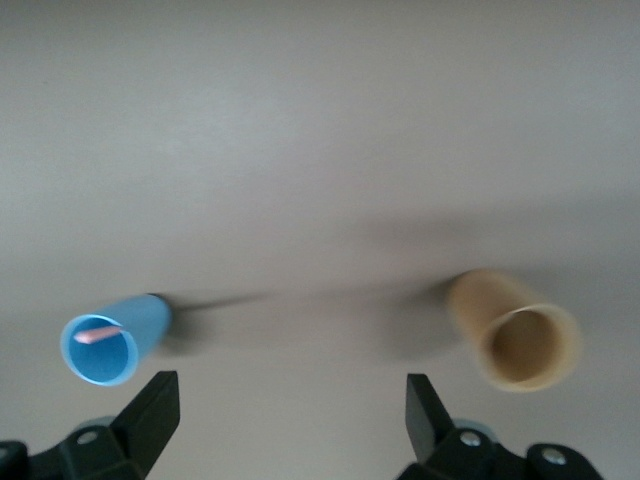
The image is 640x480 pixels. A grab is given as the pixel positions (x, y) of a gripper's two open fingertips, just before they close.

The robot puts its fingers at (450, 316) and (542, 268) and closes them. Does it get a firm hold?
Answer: No

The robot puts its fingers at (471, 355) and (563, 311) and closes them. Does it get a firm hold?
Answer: Yes

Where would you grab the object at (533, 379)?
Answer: [[478, 366], [557, 304]]

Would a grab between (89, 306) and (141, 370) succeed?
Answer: Yes

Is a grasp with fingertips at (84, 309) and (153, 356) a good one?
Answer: Yes

